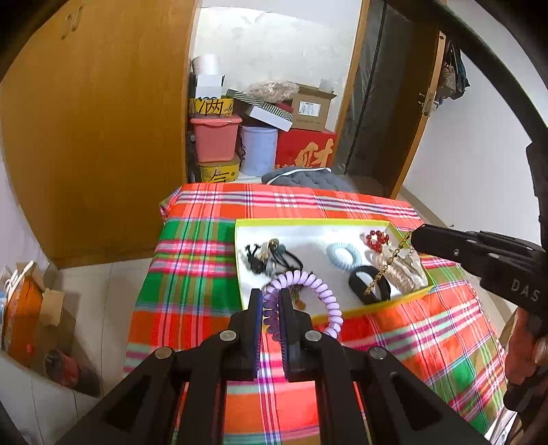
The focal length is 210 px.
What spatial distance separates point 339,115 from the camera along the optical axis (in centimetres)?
117.5

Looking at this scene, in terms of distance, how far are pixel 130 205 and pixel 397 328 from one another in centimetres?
82.0

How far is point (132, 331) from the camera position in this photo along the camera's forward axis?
173 mm

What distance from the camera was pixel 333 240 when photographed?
0.326 metres

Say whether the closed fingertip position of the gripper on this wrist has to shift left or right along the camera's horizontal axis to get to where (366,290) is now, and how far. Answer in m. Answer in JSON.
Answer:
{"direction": "right", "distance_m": 0.114}

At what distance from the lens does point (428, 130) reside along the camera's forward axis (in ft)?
4.382

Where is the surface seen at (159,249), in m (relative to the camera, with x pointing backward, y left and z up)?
(-0.265, 0.157, -0.015)

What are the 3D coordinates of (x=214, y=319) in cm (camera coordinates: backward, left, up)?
(-20.5, 6.1, -8.5)

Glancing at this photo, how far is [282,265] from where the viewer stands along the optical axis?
24.8 cm

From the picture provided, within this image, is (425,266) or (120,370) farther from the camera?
(120,370)

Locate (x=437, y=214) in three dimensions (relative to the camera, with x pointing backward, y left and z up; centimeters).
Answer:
(-146.9, -150.4, 21.9)

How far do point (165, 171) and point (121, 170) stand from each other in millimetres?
159

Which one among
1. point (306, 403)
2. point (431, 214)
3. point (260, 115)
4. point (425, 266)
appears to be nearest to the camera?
point (306, 403)

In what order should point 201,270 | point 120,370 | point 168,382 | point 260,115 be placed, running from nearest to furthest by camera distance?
point 168,382, point 201,270, point 120,370, point 260,115

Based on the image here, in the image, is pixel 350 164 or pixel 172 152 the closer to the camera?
pixel 172 152

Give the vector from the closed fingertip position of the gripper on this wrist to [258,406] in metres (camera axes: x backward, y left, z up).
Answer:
(-0.014, 0.012, -0.116)

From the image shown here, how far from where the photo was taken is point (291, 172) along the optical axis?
38.35 inches

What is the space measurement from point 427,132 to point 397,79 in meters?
0.560

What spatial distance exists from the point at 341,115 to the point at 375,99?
0.636 meters

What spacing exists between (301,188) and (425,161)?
1818 mm

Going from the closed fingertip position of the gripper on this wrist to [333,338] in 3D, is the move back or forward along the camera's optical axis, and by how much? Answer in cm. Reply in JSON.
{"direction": "back", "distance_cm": 5.5}

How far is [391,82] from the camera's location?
1.264 m

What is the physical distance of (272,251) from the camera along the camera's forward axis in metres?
0.262

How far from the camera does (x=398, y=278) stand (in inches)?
10.35

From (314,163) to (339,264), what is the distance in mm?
1074

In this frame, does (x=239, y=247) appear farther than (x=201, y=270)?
Yes

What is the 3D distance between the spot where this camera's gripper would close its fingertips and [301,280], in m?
0.021
